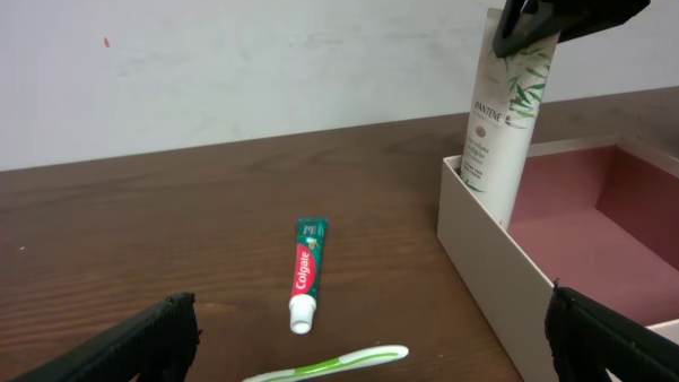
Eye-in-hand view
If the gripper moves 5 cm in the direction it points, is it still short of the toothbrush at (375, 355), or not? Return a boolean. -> True
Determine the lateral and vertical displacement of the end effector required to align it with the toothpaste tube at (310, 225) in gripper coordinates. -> It's 5.8 cm left and 14.1 cm down in the gripper's frame.
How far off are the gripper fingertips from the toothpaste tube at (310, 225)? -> 29.7 cm.
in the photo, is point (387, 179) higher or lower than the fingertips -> In the photo, point (387, 179) appears higher than the fingertips.
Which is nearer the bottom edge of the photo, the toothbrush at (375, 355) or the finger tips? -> The toothbrush at (375, 355) is nearer the bottom of the photo than the finger tips.
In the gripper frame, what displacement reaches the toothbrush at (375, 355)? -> The fingertips will meet the toothbrush at (375, 355) after a gripper-frame move of 0.8 cm right, 15.4 cm down and 10.8 cm forward.
